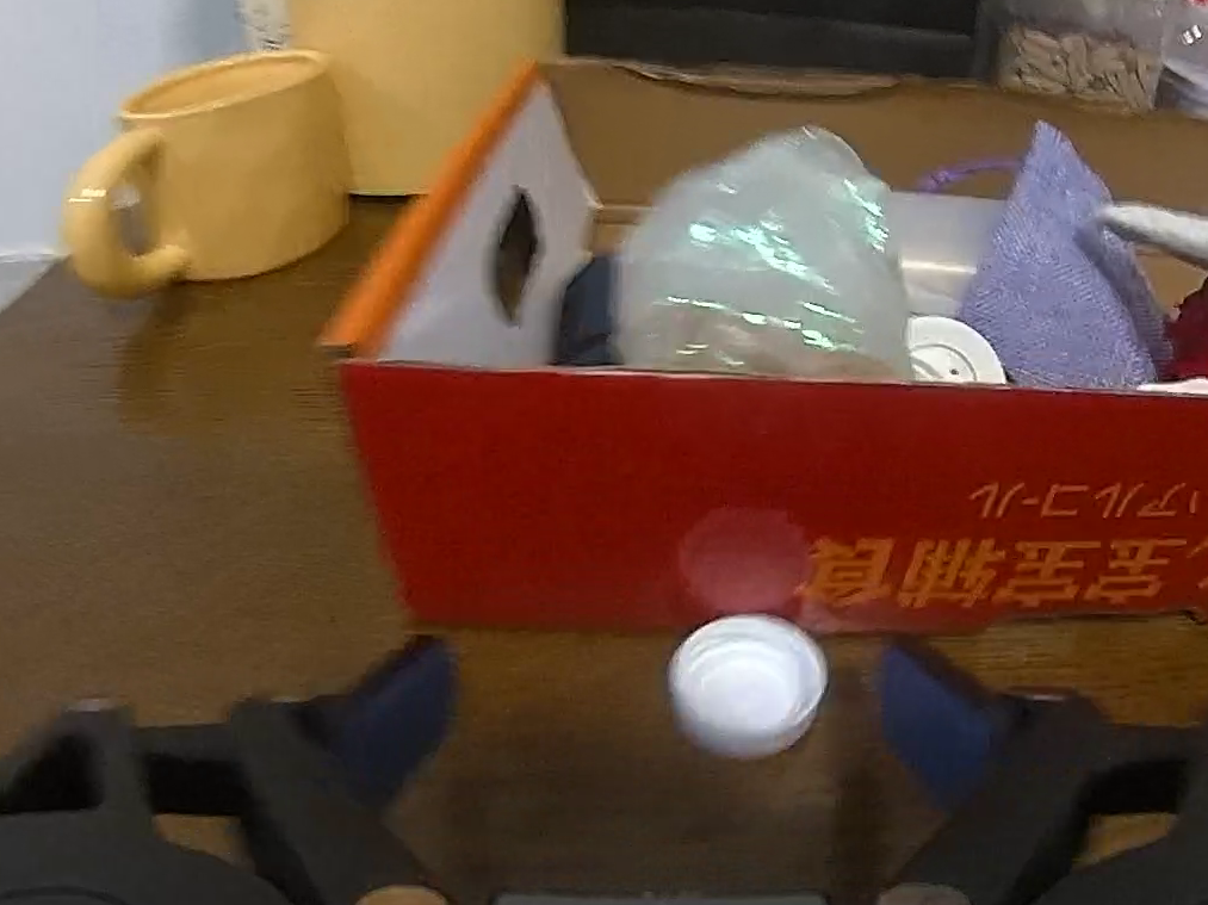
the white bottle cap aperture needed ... 0.032 m
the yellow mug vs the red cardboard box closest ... the red cardboard box
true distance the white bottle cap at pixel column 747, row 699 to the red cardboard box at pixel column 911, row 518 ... 0.047 m
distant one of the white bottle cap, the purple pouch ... the purple pouch
